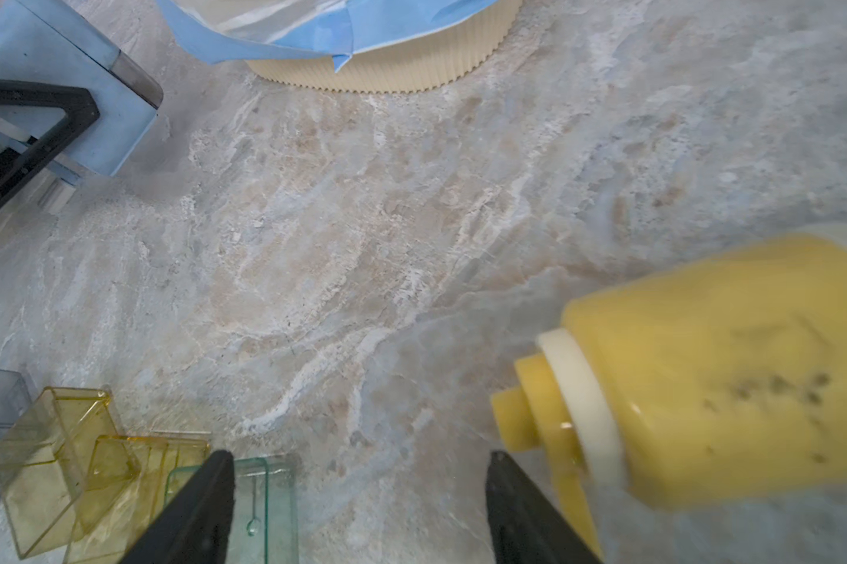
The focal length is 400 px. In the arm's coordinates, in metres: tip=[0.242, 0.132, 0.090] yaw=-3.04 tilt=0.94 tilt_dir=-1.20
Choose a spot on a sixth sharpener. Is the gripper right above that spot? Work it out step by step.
Sixth sharpener: pixel (743, 382)
Going straight down, the gripper lands at: (435, 460)
Gap right in the picture ≈ 0.077 m
Gap up in the picture ≈ 0.016 m
Picture right, in the arm's axes = (cos(yaw), sin(yaw)) = (cos(-3.04), sin(-3.04)) = (-0.995, -0.101)
Picture up, in the arm's axes = (-sin(yaw), cos(yaw)) = (0.101, -0.995)
Move = gap right × picture right + gap up × picture up = 0.077 × (-0.995, -0.101) + 0.016 × (0.101, -0.995) = (-0.075, -0.024) m
New position = tip + move = (0.242, 0.132) + (-0.075, -0.024) = (0.167, 0.108) m
Length of the move = √((-0.075)² + (-0.024)²) = 0.079 m
Lined up (within 0.02 m)? 0.079 ≥ 0.02, so no
